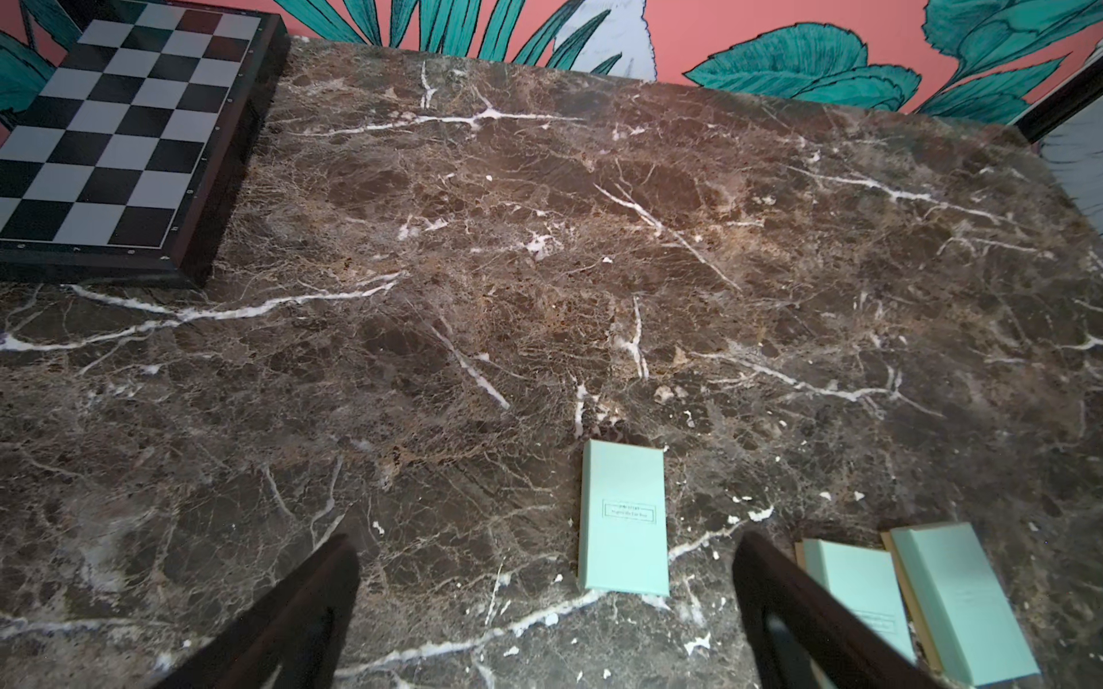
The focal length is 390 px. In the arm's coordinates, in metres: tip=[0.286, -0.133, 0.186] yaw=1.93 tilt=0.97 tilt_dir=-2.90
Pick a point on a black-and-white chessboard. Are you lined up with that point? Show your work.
Black-and-white chessboard: pixel (116, 163)
Where the gripper would land if lowered vertically: (494, 553)
Offset right in the image ≈ -0.298 m
Offset up in the image ≈ 0.241 m
Image right, in the arm's axes = (cos(yaw), sin(yaw)) = (cos(1.93), sin(1.93)) = (-0.352, 0.936)
Image up, in the arm's axes = (-sin(yaw), cos(yaw)) = (-0.936, -0.352)
Move = offset right * image right + offset up * image up = -0.298 * (-0.352, 0.936) + 0.241 * (-0.936, -0.352) = (-0.121, -0.364) m
Goal = tip + move = (0.286, -0.133) + (-0.121, -0.364) = (0.165, -0.497) m
Distance to move = sqrt((-0.121)^2 + (-0.364)^2) = 0.384 m
Lined up (within 0.02 m)? 0.384 >= 0.02, so no
